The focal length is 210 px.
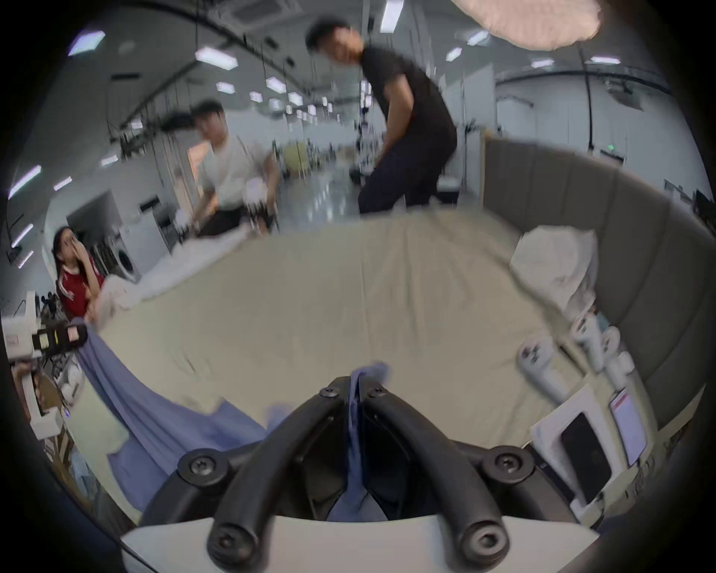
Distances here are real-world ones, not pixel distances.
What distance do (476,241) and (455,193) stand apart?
79.38 inches

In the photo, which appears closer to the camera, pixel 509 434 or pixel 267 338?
pixel 509 434

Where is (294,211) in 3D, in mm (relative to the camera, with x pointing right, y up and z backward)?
(-1071, 1275, -3327)

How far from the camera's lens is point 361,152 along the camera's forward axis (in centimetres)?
342.1

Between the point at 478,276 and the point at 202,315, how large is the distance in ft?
2.563

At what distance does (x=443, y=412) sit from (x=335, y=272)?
44.4 centimetres

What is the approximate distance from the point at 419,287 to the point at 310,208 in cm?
318.2

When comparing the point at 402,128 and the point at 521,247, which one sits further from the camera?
the point at 402,128

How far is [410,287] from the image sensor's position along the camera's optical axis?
500 mm

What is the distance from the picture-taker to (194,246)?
0.968 metres

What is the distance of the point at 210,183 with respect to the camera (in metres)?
1.021

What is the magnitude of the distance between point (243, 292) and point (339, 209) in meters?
2.611

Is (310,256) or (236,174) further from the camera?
(236,174)

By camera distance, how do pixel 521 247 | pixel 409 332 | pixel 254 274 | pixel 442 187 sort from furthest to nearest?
pixel 442 187
pixel 254 274
pixel 521 247
pixel 409 332

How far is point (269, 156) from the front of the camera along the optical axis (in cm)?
105.3

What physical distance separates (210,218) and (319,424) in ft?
4.815

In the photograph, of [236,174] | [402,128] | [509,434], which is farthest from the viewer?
[236,174]

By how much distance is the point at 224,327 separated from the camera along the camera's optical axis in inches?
18.30

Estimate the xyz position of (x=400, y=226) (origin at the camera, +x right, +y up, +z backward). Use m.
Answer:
(0.163, 0.234, -0.792)

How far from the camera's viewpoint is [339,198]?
348.9 cm

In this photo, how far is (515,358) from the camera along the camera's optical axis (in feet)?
0.992

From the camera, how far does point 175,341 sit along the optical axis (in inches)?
17.17

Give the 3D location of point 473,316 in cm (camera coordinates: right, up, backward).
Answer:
(24.1, -6.1, -39.8)
